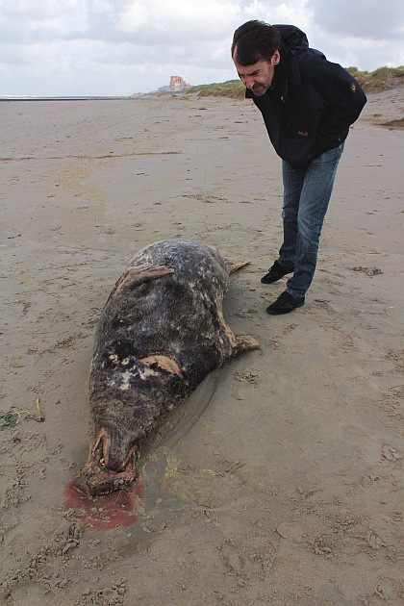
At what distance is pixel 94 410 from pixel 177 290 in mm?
944

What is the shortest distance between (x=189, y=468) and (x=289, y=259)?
231 centimetres

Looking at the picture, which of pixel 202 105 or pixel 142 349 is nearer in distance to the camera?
pixel 142 349

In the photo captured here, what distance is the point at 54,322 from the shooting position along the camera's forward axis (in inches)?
135

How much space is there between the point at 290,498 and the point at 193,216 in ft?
13.9

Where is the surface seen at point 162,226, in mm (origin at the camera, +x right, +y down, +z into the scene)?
(-504, -966, 5402)

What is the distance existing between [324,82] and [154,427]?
2.44 meters

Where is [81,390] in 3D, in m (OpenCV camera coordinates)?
(-0.78, 0.56, 2.77)

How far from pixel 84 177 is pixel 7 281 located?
13.6 ft

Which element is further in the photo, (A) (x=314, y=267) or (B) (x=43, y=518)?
(A) (x=314, y=267)

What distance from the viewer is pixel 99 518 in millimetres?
2023

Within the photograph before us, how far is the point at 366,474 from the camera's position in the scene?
85.4 inches

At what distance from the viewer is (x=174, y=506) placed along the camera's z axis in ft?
6.81

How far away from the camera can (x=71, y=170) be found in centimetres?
812

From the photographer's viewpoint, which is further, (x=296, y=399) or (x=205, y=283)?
(x=205, y=283)

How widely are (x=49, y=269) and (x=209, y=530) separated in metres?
3.16

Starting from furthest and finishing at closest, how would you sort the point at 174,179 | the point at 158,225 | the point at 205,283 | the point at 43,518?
1. the point at 174,179
2. the point at 158,225
3. the point at 205,283
4. the point at 43,518

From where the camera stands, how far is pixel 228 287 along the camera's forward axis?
11.9 ft

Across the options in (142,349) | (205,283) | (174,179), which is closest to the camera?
(142,349)

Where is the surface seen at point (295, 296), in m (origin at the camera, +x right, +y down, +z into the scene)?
(0.78, -0.05, 3.56)

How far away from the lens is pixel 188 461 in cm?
231

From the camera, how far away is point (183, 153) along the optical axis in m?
9.13

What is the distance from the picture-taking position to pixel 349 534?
190 centimetres
